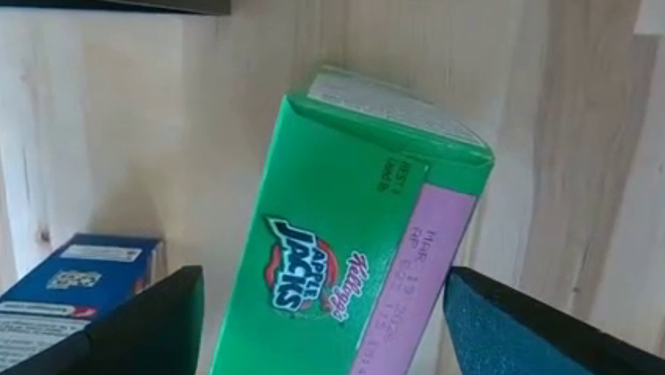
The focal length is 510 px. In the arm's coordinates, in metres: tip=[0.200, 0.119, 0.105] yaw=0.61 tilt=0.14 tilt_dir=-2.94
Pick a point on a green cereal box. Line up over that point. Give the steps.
Green cereal box: pixel (348, 253)
Spot straight below the gripper: (333, 288)
Gap right in the image ~ 0.002 m
Gap up in the image ~ 0.008 m
Image right, in the arm's axes = (cos(yaw), sin(yaw)) = (cos(0.61), sin(0.61)) = (0.820, 0.573)
Image up, in the arm's axes = (-sin(yaw), cos(yaw)) = (-0.573, 0.820)
Move = gap right * image right + gap up * image up = 0.002 * (0.820, 0.573) + 0.008 * (-0.573, 0.820) = (-0.003, 0.008) m
New position = tip + move = (0.200, 0.119) + (-0.003, 0.008) = (0.197, 0.127) m
Length of the move = sqrt((-0.003)**2 + 0.008**2) = 0.009 m
Already lined up (within 0.02 m)? 0.009 < 0.02, so yes
